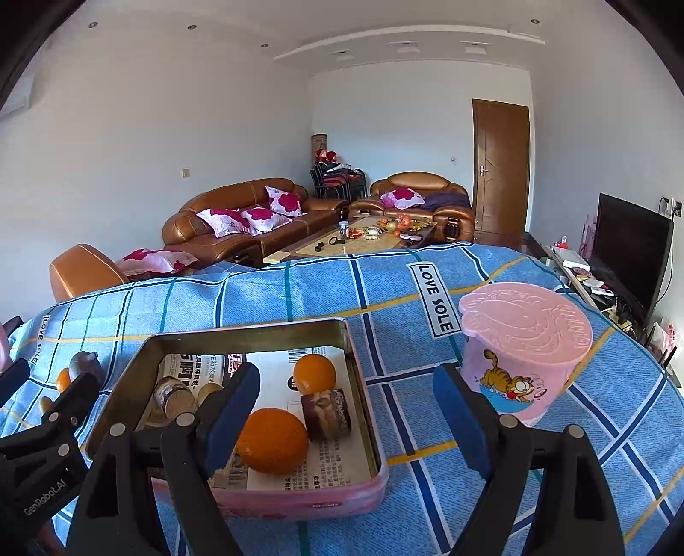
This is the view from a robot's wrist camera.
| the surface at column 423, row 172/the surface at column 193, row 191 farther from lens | surface at column 423, row 172 |
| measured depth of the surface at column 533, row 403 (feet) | 0.4 |
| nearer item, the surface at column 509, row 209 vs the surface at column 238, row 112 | surface at column 238, row 112 |
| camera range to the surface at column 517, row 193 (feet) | 10.2 |
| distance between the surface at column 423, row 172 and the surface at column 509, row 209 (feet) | 4.8 |
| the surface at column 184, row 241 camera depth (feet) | 6.3 |
